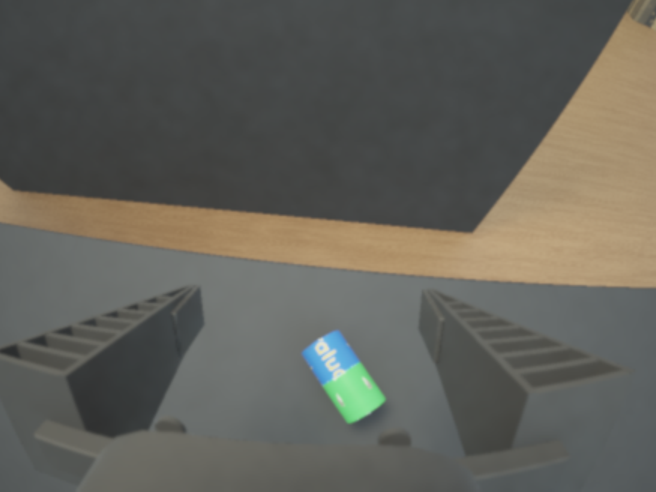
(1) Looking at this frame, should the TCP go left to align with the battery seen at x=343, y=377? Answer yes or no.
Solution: no
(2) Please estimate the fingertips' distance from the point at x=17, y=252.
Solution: 29.9 cm
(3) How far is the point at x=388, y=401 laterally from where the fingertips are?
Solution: right 4.1 cm
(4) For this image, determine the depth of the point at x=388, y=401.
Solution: 21.5 cm
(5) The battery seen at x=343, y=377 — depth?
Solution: 19.7 cm
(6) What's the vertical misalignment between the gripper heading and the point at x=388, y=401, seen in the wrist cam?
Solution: down 9.5 cm
